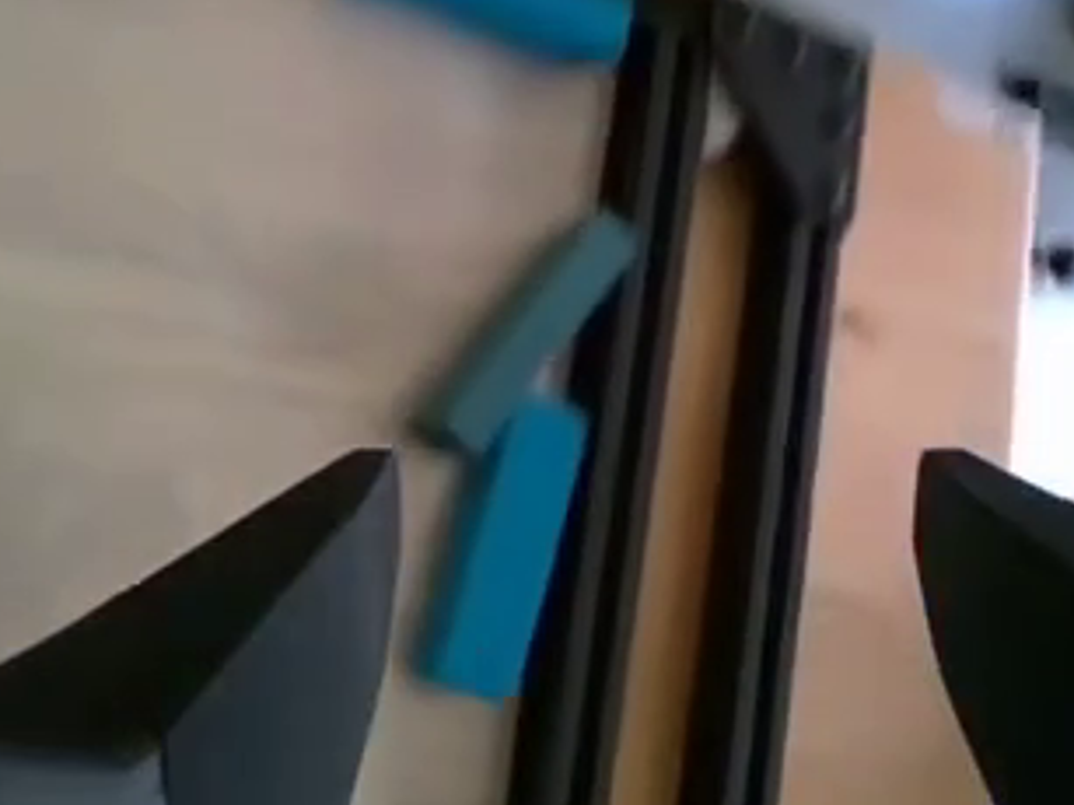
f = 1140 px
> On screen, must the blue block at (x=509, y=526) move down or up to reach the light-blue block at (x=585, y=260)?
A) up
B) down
A) up
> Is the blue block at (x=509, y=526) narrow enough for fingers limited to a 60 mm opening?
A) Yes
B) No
A) Yes
